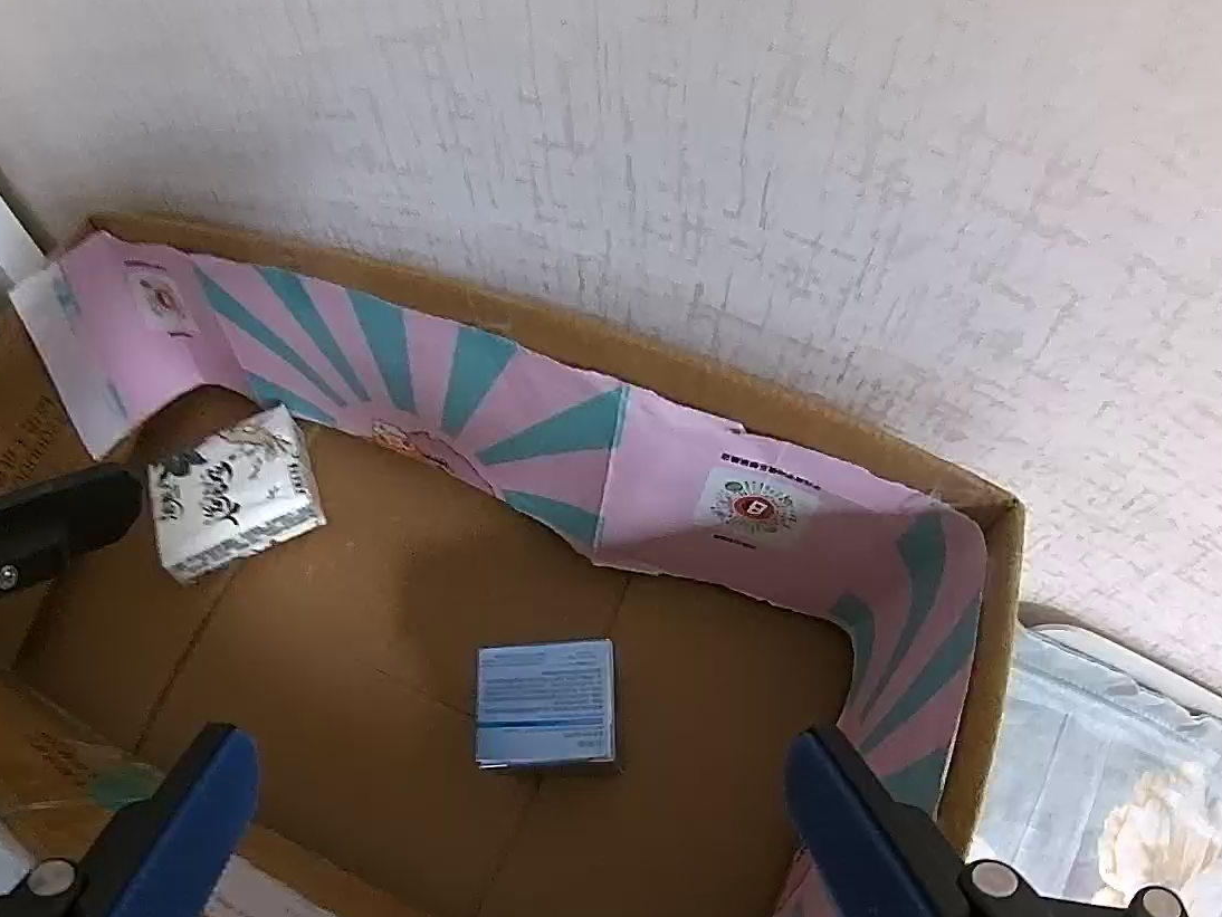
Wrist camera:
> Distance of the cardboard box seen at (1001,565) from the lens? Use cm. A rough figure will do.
12 centimeters.
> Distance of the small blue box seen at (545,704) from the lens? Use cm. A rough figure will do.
17 centimeters.
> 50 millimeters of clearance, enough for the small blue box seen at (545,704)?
Yes.
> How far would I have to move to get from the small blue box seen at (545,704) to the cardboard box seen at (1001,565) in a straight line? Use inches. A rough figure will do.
5 inches.
